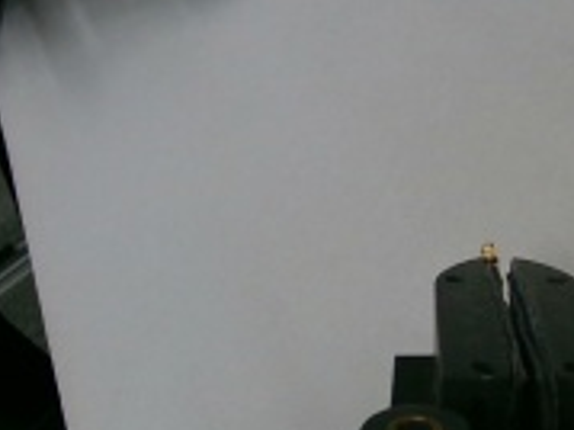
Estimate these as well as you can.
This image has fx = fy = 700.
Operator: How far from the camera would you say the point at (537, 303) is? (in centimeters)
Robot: 8.8 cm.
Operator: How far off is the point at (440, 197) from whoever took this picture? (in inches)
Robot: 6.3 in.
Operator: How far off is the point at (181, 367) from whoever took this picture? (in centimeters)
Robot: 17.0 cm.
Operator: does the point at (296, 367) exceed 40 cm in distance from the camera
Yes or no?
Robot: No.
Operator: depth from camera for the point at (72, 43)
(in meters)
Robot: 0.299 m.
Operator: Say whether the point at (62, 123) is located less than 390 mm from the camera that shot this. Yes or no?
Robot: Yes.
